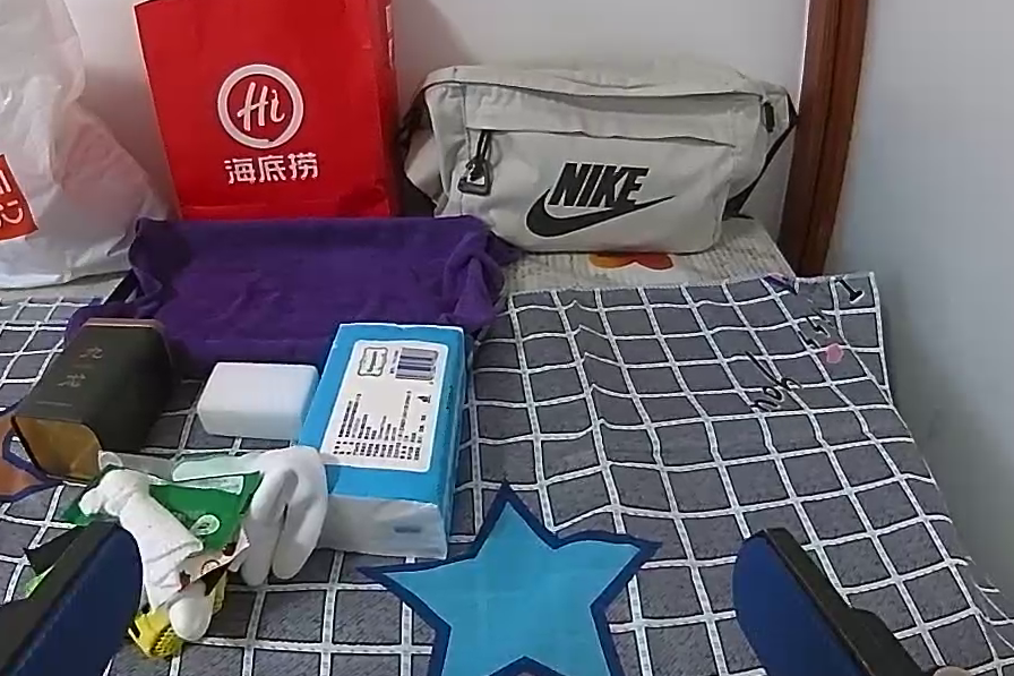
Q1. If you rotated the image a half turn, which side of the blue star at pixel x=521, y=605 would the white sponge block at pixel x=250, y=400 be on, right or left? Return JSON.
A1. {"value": "right"}

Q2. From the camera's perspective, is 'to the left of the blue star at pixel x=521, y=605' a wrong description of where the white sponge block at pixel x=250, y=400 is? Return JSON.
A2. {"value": "no"}

